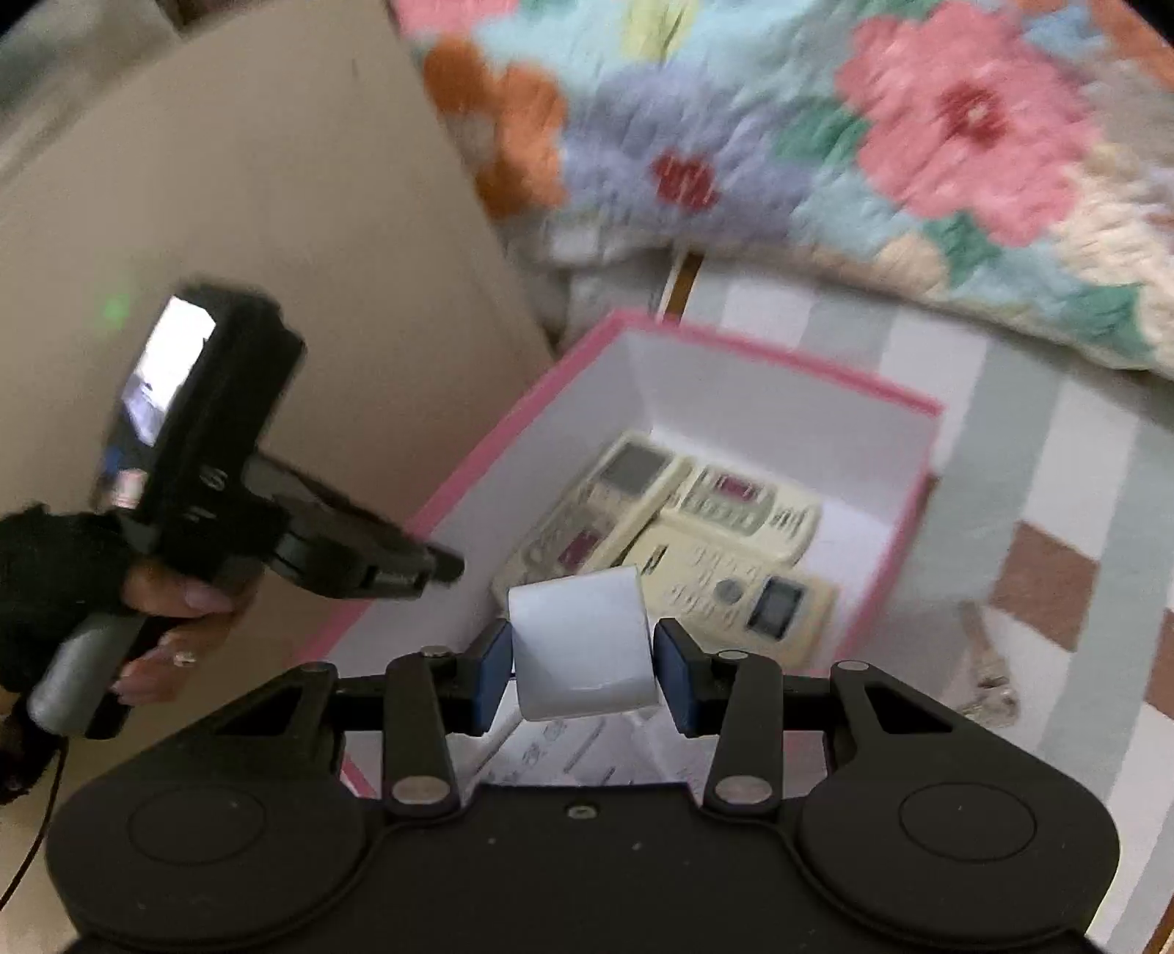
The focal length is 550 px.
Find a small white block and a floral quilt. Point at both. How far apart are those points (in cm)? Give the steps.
Small white block: at (580, 646), depth: about 13.1 cm
Floral quilt: at (881, 147), depth: about 23.4 cm
Difference across the image: about 30.4 cm
Depth difference = 23.4 - 13.1 = 10.3 cm
Total distance = sqrt(difference across the image^2 + depth difference^2) = sqrt(30.4^2 + 10.3^2) = 32.1 cm
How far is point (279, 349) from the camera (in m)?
0.147
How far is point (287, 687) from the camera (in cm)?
8.0
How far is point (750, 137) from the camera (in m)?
0.252
